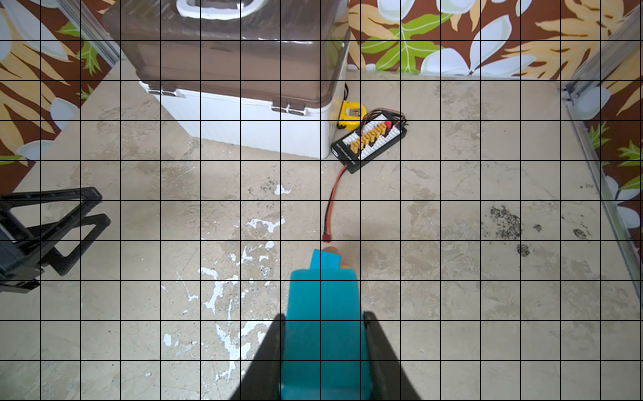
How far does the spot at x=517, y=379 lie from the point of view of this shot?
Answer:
28.6 centimeters
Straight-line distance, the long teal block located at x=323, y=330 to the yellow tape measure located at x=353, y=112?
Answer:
43.8 centimeters
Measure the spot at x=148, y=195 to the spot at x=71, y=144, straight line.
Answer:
26.6 centimeters
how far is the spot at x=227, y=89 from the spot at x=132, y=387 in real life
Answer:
41.4 centimeters
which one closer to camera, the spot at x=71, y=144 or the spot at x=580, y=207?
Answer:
The spot at x=580, y=207
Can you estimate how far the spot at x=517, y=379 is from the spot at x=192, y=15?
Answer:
59.5 centimeters
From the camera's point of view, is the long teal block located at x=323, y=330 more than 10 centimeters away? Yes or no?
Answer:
No
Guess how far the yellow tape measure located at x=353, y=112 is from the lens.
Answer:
46.0 centimeters
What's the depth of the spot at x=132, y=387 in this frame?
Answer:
31.1 centimeters
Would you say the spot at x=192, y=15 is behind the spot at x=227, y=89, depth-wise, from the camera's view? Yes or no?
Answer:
No
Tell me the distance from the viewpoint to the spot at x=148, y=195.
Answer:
44.1 centimeters
